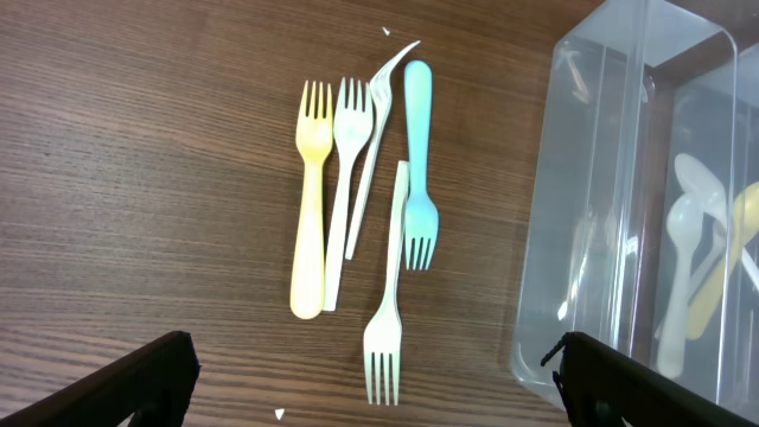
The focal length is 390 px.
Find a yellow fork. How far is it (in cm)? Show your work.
Location: (314, 122)
Endpoints: (307, 318), (316, 89)
Size in pixels = sqrt((316 - 307)^2 + (318 - 89)^2) = 229 px
Actual size: about 16.0 cm
Distance = focal length * actual size / size in pixels = 390 * 16.0 / 229 = 27.2 cm
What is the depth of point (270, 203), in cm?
25.9
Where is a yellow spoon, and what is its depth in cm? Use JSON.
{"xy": [707, 298], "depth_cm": 34.6}
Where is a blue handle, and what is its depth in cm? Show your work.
Location: (418, 82)
Endpoints: (418, 61), (418, 190)
Size in pixels = 190 - 61 = 129 px
Actual size: about 10.0 cm
Distance = focal length * actual size / size in pixels = 390 * 10.0 / 129 = 30.2 cm
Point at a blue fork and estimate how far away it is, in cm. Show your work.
Location: (422, 220)
Endpoints: (421, 62), (421, 269)
Size in pixels = 269 - 62 = 207 px
Actual size: about 15.7 cm
Distance = focal length * actual size / size in pixels = 390 * 15.7 / 207 = 29.6 cm
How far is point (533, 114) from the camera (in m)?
0.323
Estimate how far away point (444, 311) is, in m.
0.282
